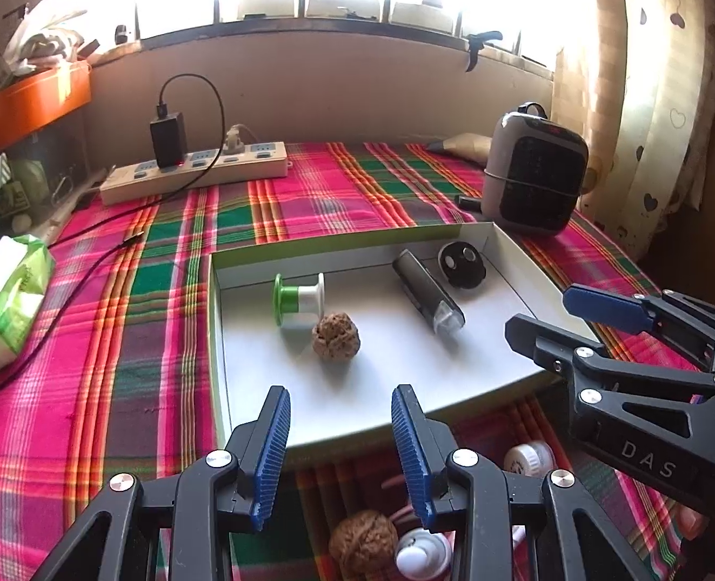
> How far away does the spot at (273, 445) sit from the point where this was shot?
3.4 inches
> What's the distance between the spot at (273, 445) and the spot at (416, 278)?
6.4 inches
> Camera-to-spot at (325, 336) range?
7.1 inches
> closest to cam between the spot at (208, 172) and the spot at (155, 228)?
The spot at (155, 228)
